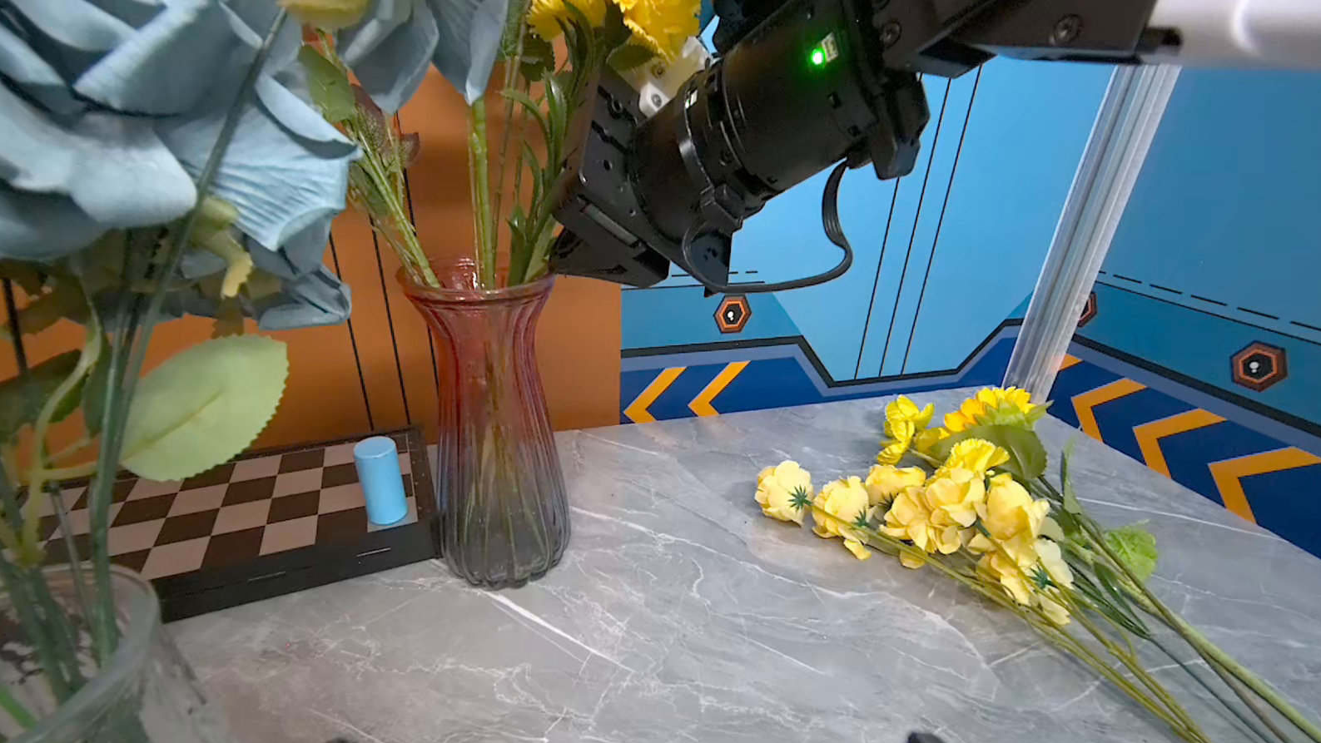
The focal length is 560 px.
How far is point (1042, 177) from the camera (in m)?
0.675
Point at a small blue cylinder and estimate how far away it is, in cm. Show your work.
Pixel: (377, 461)
Opposite edges: (372, 436), (390, 524)
Size in pixels = sqrt((390 - 372)**2 + (524 - 436)**2) = 90 px
Actual size ~ 6.4 cm
Distance = focal length * actual size / size in pixels = 560 * 6.4 / 90 = 39.8 cm
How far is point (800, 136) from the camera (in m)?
0.209
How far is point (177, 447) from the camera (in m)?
0.162
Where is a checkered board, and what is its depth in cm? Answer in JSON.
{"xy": [244, 533], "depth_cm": 41.7}
